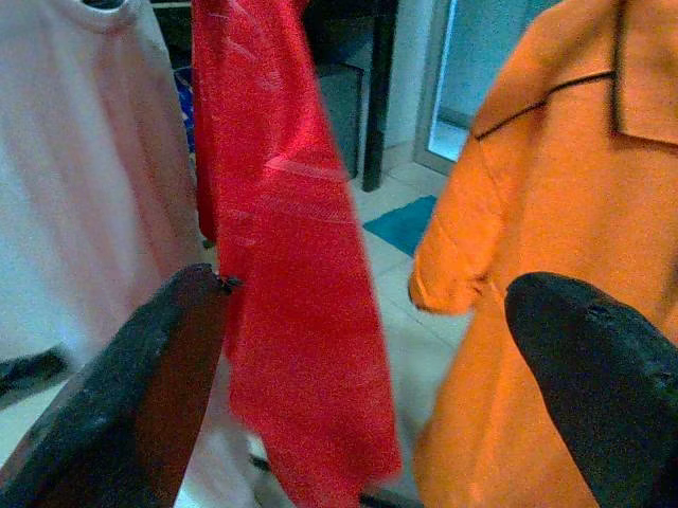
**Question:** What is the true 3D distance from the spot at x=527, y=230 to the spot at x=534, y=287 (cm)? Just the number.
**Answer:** 25.3

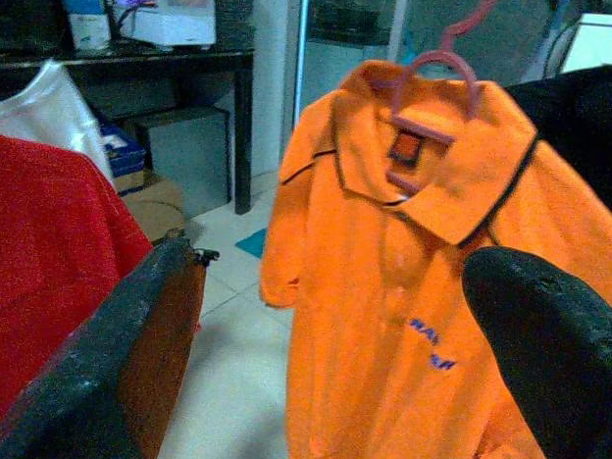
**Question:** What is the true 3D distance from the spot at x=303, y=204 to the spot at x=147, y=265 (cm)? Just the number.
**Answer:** 40.0

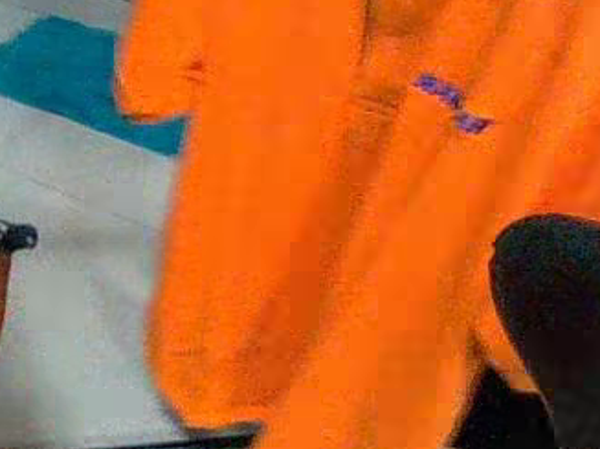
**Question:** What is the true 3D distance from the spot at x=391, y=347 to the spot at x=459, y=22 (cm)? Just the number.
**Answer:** 23.6

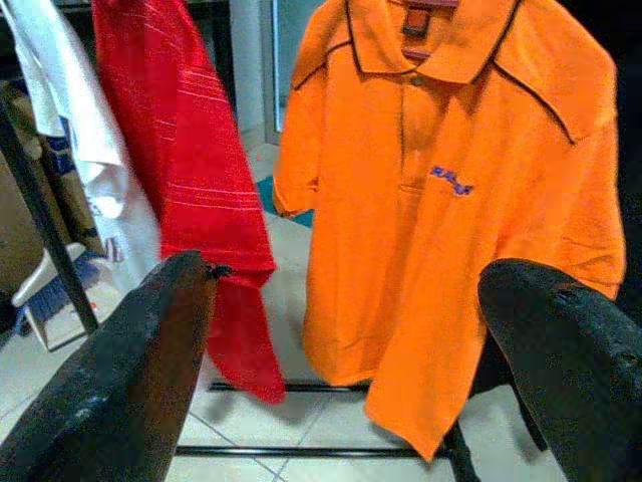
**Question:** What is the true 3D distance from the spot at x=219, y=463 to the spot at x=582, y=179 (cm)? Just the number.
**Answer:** 79.0

